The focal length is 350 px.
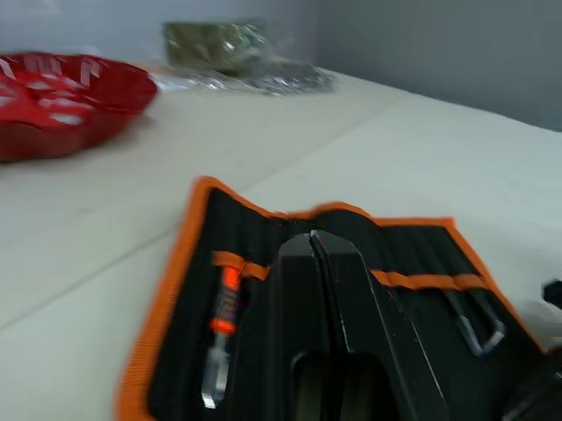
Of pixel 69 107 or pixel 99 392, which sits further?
pixel 69 107

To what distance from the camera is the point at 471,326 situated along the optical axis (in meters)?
0.189

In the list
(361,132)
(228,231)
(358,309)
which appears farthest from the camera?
(361,132)

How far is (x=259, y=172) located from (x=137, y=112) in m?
0.141

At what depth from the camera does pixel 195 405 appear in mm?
136

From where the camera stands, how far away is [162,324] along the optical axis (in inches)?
6.06

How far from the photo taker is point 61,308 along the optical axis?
17.9cm

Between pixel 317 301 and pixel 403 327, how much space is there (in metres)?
0.016

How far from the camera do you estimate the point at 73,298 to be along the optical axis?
185 mm

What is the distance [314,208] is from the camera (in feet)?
0.894

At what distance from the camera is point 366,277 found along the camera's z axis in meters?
0.068

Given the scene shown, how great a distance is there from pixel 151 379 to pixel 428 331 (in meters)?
0.141

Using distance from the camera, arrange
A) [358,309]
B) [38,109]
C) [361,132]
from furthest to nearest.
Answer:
[361,132]
[38,109]
[358,309]

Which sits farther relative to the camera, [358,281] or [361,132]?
[361,132]

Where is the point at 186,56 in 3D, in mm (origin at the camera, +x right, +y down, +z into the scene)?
(-140, -227, 505)

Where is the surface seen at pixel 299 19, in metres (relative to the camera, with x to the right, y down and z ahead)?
(0.048, -0.488, 0.874)

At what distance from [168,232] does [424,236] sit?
0.596 ft

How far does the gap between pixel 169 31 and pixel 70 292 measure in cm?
43.6

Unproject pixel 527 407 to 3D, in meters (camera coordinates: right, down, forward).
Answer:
(0.103, 0.083, 0.142)

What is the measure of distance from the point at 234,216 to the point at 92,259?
0.092 m

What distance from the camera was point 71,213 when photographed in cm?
24.5

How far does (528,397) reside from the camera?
144 millimetres
